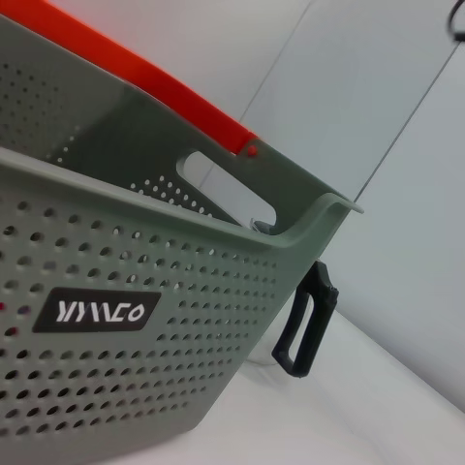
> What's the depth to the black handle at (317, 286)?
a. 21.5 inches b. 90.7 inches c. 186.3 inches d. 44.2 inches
a
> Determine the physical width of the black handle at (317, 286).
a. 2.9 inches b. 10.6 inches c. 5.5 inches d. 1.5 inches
d
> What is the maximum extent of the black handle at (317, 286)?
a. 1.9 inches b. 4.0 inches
b
